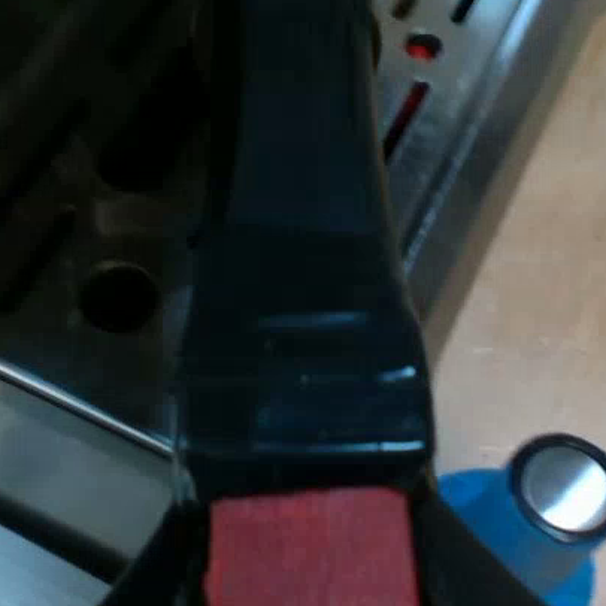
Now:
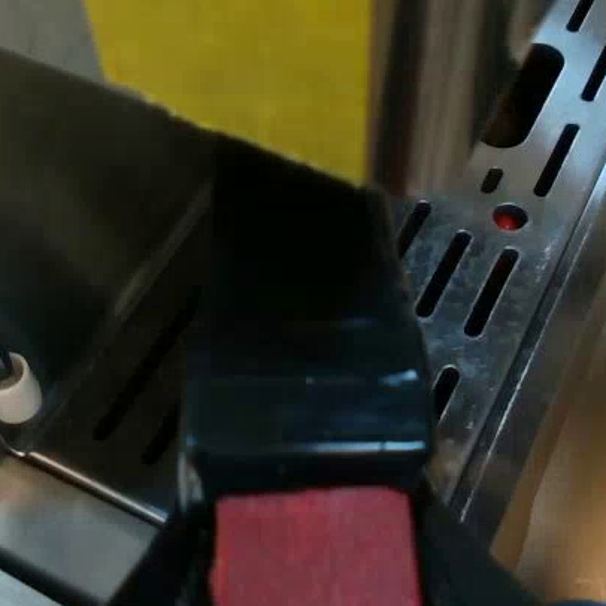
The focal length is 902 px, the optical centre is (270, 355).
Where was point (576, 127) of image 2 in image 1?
out of view
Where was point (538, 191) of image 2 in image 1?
[453, 17]
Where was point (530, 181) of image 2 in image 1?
[446, 6]
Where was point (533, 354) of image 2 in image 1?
[442, 198]
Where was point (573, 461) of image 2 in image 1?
[483, 323]
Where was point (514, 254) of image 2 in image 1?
[425, 87]
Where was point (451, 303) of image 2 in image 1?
hidden
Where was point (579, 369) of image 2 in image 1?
[492, 218]
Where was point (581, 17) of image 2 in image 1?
out of view
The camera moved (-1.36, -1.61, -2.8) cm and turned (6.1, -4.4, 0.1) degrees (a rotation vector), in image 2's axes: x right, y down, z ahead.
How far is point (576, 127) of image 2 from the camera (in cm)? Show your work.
Match in image 1: out of view, so can't triangulate
Depth by eye ≈ 31.7 cm
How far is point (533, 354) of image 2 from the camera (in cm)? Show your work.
Match in image 1: (442, 198)
Lens distortion: small
Corrected for the turn = (442, 198) rotated by (-6.1, 4.4, -0.1) degrees = (512, 293)
Parallax in y = 293 - 354 = -61 px
Pixels from centre = 293 - 355 = -62 px
Depth = (focal length · move down - pixels from centre · move ahead) / parallax = (902 · (-1.61) - (-62) · (-2.8)) / (-61) = (-1452.22 - 173.6) / (-61) = -1625.82 / (-61) = 26.7 cm
